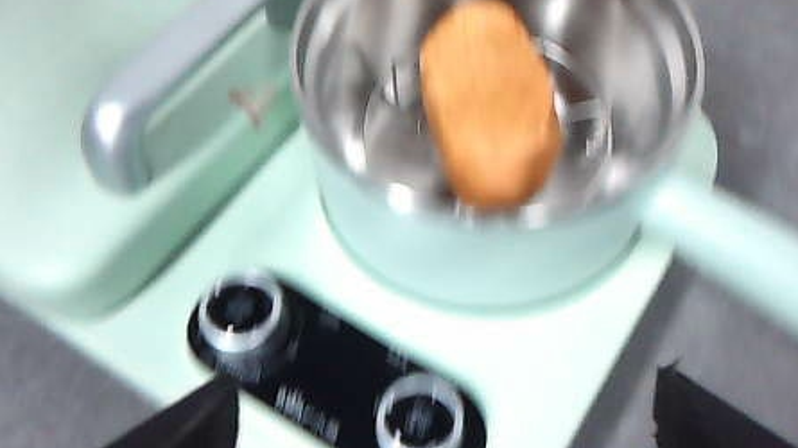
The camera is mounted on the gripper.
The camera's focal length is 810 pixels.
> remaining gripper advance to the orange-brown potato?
roughly 19.0 cm
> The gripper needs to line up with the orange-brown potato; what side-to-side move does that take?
right 1.8 cm
